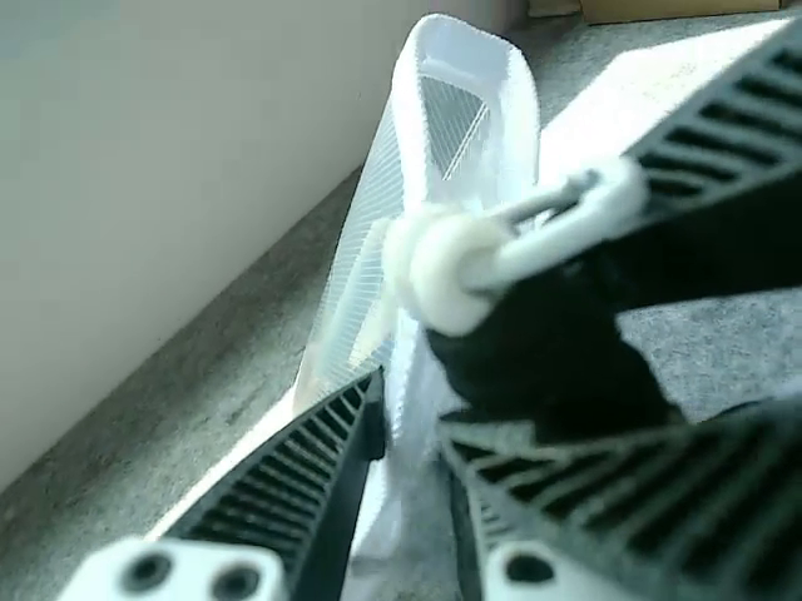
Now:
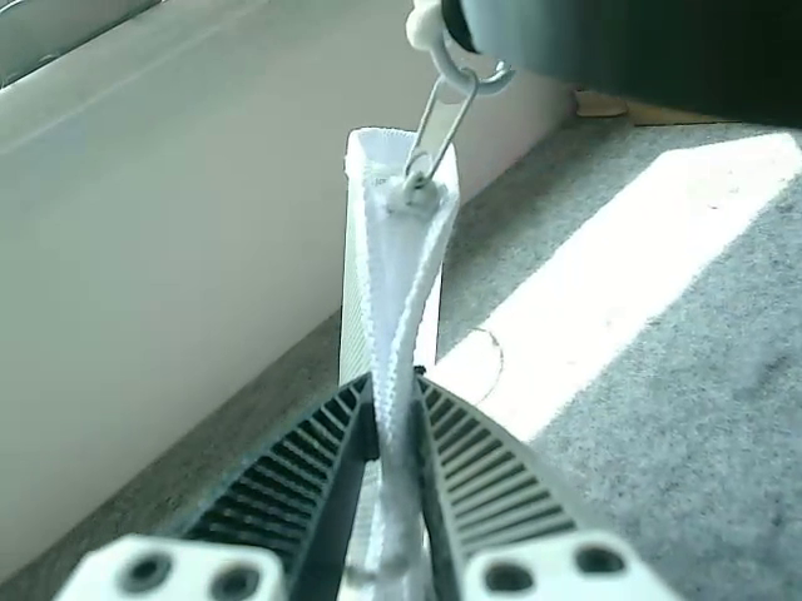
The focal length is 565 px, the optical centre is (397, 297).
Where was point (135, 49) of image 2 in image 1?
out of view
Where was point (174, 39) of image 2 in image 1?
out of view
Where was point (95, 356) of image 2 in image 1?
out of view
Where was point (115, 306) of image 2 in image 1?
out of view
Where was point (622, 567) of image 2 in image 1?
on the gripper
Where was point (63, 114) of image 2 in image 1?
out of view
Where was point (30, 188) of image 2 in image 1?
out of view
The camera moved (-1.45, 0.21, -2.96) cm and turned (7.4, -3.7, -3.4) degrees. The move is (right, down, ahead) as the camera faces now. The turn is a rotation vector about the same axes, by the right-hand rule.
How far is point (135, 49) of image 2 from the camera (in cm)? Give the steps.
In image 1: out of view, so can't triangulate
Depth by eye ≈ 35.6 cm
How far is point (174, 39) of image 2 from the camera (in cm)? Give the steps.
In image 1: out of view, so can't triangulate
Depth by eye ≈ 36.8 cm
